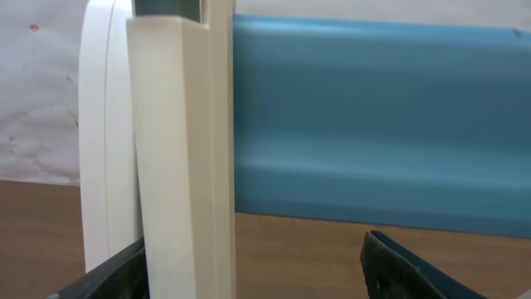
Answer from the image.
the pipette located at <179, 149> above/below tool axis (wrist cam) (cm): 4.5 up
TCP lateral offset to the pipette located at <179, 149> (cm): 1.9 left
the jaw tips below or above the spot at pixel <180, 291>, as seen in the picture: above
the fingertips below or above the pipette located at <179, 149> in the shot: below
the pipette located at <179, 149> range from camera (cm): 6.1
